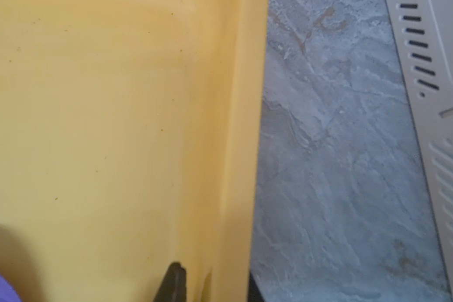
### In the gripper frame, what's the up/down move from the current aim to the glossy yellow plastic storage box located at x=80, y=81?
Go 1.5 inches up.

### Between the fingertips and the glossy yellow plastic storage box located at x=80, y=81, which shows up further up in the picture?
The glossy yellow plastic storage box located at x=80, y=81 is further up in the picture.

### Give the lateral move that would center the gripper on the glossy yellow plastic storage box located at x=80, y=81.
Looks like 2.4 inches left.

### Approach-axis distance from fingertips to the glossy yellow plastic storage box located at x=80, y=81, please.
2.5 inches along the approach axis.

